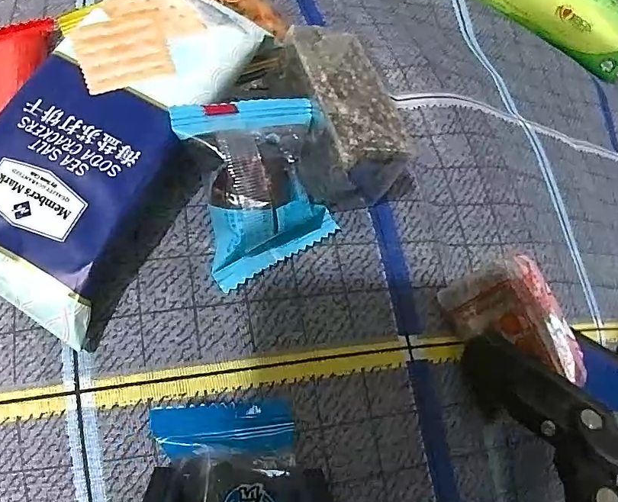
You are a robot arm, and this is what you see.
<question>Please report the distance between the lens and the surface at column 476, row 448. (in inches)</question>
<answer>5.6 in</answer>
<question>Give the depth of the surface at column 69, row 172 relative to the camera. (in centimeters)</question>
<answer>11.5 cm</answer>
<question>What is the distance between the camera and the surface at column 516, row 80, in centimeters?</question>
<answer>24.7 cm</answer>
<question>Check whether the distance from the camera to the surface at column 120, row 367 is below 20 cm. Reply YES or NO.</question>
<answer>YES</answer>
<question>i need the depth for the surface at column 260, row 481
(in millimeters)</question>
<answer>99 mm</answer>
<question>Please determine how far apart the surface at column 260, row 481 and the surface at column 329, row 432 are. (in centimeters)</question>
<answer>3.5 cm</answer>
